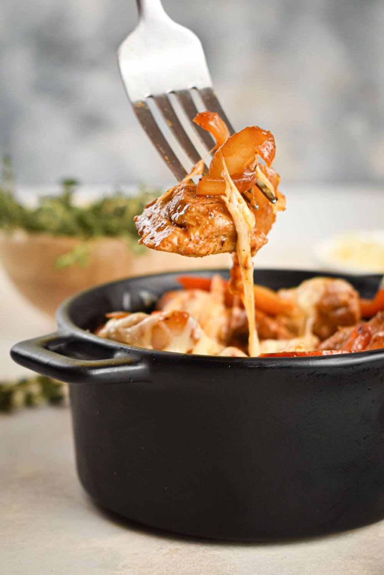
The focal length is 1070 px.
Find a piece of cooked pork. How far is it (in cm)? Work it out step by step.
Location: (199, 224)
Edges: (136, 224), (274, 220)
Apparent size = sqrt((274 - 136)**2 + (224 - 220)**2) = 138 px
Physical size ~ 3.9 cm
Distance from the camera = focal length * physical size / apparent size = 1070 * 3.9 / 138 = 30.2 cm
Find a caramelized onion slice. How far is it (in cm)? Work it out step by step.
Location: (243, 151)
Edges: (209, 171), (273, 136)
Apparent size = sqrt((273 - 209)**2 + (171 - 136)**2) = 73 px
Physical size ~ 2.0 cm
Distance from the camera = focal length * physical size / apparent size = 1070 * 2.0 / 73 = 29.3 cm
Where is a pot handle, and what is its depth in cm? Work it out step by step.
Location: (73, 363)
Edges: (11, 350), (146, 367)
Apparent size = sqrt((146 - 11)**2 + (367 - 350)**2) = 136 px
Physical size ~ 3.8 cm
Distance from the camera = focal length * physical size / apparent size = 1070 * 3.8 / 136 = 29.9 cm
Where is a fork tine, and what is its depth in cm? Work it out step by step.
Location: (158, 139)
Edges: (135, 102), (182, 179)
Apparent size = sqrt((182 - 135)**2 + (179 - 102)**2) = 90 px
Physical size ~ 2.8 cm
Distance from the camera = focal length * physical size / apparent size = 1070 * 2.8 / 90 = 33.3 cm
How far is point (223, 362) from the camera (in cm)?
28.1
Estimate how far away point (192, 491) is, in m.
0.296
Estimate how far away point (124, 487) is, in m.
0.309
